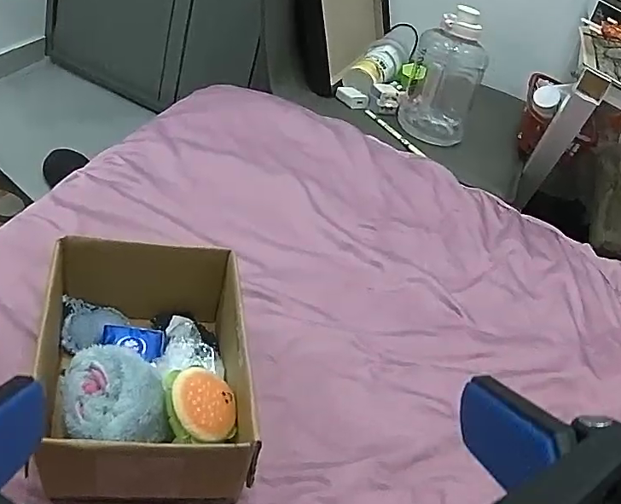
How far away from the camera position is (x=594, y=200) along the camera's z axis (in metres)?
1.150

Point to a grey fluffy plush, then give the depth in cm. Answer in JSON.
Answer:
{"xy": [102, 397], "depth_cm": 43.1}

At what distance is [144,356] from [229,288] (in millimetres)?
91

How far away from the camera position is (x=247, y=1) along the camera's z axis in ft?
4.705

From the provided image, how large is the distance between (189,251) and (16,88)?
1.405 meters

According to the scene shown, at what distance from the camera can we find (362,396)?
56.4 centimetres

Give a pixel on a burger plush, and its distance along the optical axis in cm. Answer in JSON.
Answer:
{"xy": [205, 404], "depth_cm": 44.6}

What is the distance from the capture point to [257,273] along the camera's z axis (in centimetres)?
66.3

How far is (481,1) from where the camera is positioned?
1208mm

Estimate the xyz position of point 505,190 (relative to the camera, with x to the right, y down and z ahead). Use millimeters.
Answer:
(310, -95, 971)

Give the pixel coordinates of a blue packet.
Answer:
(135, 342)

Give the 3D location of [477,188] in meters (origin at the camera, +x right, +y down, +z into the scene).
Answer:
(0.256, -0.096, 0.945)

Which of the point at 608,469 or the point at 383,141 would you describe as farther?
the point at 383,141

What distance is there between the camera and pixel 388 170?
85.3 centimetres

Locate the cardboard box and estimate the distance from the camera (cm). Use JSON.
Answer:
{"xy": [143, 472], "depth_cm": 40.0}

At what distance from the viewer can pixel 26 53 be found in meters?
1.702

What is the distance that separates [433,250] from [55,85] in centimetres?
137.3

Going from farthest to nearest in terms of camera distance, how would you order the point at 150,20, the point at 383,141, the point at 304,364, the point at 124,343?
the point at 150,20 → the point at 383,141 → the point at 304,364 → the point at 124,343

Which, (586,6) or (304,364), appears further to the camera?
(586,6)

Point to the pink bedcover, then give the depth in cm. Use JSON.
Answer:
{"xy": [433, 310], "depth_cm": 68.0}

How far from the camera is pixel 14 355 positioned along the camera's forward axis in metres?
0.506

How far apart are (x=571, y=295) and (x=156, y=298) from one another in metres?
0.496
